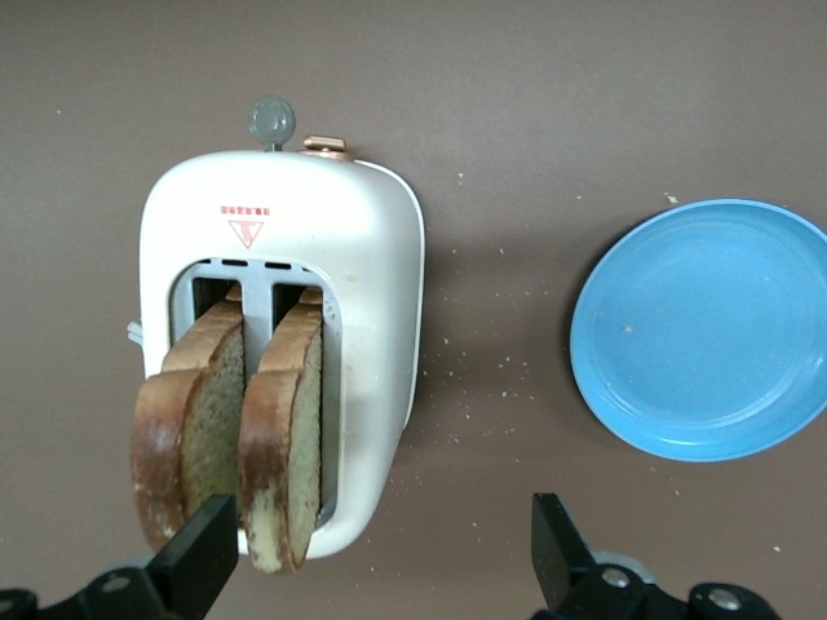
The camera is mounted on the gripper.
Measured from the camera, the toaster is 23.2 centimetres away.
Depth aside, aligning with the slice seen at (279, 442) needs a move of 4.1 centimetres left and 1.3 centimetres up.
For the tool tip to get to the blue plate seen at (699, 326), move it 22.3 centimetres right, 3.6 centimetres up and 21.7 centimetres forward.
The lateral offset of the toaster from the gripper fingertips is 5.5 centimetres left.
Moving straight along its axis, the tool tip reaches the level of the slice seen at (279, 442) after 2.3 centimetres.
